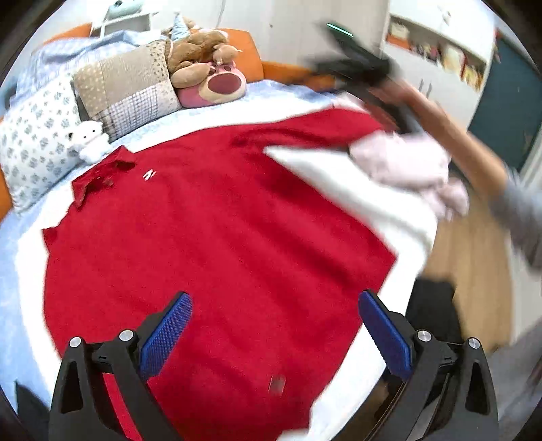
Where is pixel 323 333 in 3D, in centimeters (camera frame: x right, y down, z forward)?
(6.4, 12.6, 23.5)

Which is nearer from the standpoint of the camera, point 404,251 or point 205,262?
point 205,262

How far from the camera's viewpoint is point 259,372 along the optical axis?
7.87 inches

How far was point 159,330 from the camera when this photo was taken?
2.82 inches

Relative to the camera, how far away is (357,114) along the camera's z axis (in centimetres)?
47.6

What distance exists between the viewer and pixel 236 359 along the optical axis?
20.8 cm

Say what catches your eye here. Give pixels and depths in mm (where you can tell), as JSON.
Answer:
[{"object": "crumpled pale pink cloth", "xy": [407, 163], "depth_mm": 418}, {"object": "white sheet", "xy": [339, 190], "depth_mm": 415}, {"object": "large red polo shirt", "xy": [220, 237], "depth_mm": 303}, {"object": "small white bear", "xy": [90, 139]}]

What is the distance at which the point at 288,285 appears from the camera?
273 millimetres

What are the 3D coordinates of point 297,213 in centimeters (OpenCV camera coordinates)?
(4.0, -3.2, 33.1)

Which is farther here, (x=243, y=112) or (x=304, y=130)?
(x=243, y=112)

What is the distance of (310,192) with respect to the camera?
1.210 feet

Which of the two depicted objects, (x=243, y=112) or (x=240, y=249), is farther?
(x=243, y=112)

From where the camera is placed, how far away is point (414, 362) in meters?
0.053

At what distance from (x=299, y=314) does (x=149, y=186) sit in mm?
365

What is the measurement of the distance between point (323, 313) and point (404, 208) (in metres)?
0.338

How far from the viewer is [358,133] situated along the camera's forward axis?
462 mm

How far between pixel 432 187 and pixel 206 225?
1.805 feet

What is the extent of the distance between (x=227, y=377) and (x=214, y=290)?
0.114 meters
